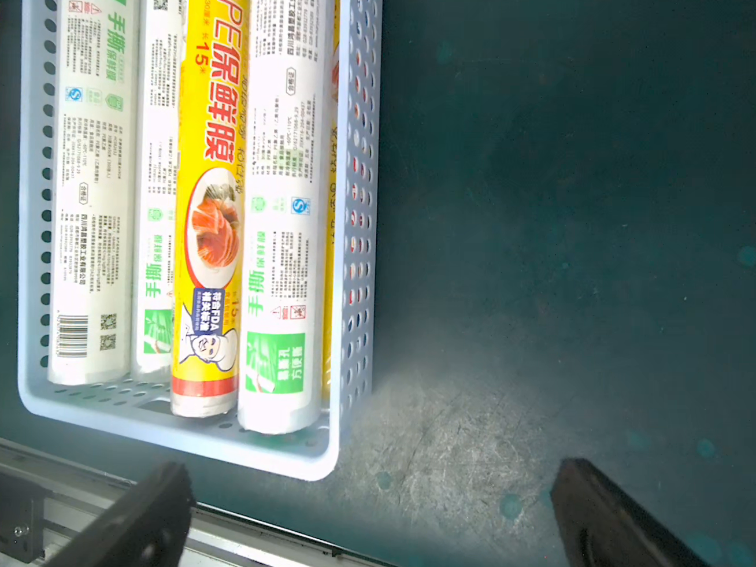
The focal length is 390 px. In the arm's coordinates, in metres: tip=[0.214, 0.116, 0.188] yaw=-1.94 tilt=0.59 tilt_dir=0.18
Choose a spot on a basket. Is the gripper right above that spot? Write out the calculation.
Basket: pixel (128, 408)
Spot straight below the gripper: (448, 359)
Offset right in the image: about -0.205 m
Offset up in the image: about -0.034 m
Image right, in the arm's axes = (cos(yaw), sin(yaw)) = (cos(-1.94), sin(-1.94)) = (-0.361, -0.933)
Image up, in the arm's axes = (-sin(yaw), cos(yaw)) = (0.933, -0.361)
Move = offset right * image right + offset up * image up = -0.205 * (-0.361, -0.933) + (-0.034) * (0.933, -0.361) = (0.042, 0.204) m
Target = tip + move = (0.214, 0.116) + (0.042, 0.204) = (0.256, 0.320) m
Length of the move = sqrt(0.042^2 + 0.204^2) = 0.208 m
Lined up (within 0.02 m)? 0.208 >= 0.02, so no
